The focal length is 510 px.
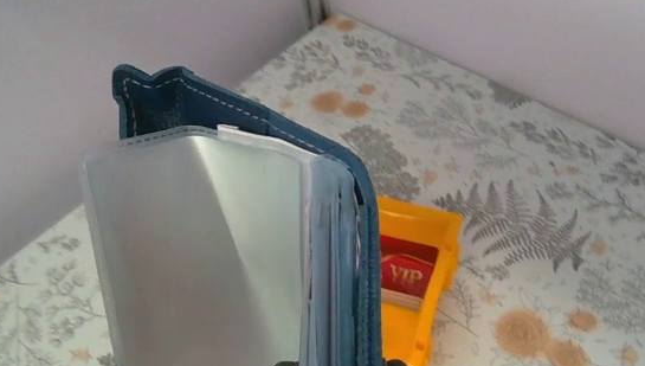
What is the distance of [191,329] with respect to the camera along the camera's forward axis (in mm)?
136

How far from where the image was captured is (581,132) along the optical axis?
57.0 centimetres

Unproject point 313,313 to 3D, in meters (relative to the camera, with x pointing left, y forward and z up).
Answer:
(0.001, 0.078, -0.020)

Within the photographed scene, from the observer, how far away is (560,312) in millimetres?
446

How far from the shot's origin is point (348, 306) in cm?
7.7

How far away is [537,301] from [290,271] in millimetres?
391

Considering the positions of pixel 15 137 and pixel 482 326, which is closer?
pixel 482 326

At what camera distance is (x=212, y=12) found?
2.185ft

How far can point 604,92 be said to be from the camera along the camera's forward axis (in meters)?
0.541

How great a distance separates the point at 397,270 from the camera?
18.17 inches

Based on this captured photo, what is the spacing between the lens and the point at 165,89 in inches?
5.48

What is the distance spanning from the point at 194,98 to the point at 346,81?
1.828 feet

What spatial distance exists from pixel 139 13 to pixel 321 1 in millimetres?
287

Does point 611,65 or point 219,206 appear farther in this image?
point 611,65

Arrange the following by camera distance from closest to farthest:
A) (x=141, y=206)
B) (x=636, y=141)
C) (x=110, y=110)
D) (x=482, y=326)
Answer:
(x=141, y=206), (x=482, y=326), (x=636, y=141), (x=110, y=110)

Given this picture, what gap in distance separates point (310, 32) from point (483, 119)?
0.295 meters

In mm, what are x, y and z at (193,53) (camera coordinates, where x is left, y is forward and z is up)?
(167, 674, 167)

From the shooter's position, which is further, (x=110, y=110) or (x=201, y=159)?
(x=110, y=110)

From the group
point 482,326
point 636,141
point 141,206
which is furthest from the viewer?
point 636,141

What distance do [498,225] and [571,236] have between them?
6.9cm

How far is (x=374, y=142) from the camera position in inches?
23.80

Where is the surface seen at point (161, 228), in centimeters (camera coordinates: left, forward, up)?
(4.1, 13.0, -1.2)

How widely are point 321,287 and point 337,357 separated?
12mm
